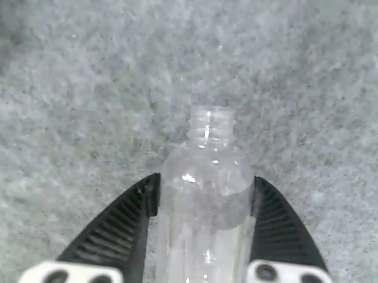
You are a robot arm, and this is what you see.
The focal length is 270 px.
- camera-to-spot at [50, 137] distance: 12.4 centimeters.
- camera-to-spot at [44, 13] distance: 10.9 centimeters.
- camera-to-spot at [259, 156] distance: 13.7 centimeters.
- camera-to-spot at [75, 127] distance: 12.4 centimeters.
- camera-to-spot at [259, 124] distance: 13.1 centimeters.
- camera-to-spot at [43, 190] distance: 13.2 centimeters.
